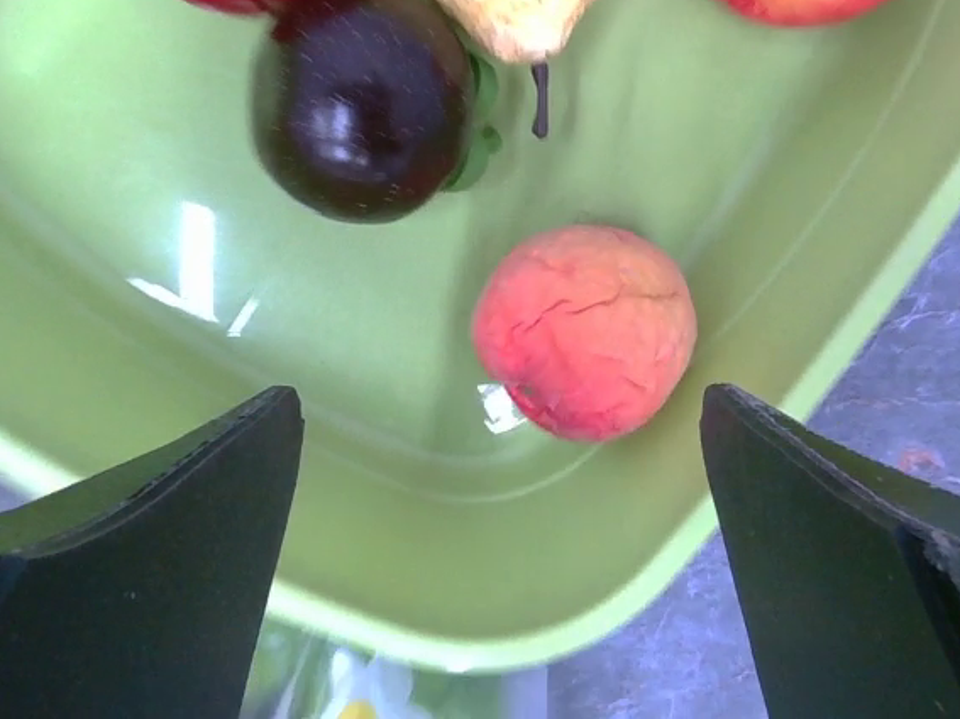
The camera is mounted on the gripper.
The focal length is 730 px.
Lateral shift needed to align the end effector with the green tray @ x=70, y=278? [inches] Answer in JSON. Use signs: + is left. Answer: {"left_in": 5.4}
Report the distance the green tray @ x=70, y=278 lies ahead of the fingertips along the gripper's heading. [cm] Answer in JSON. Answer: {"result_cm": 7.2}
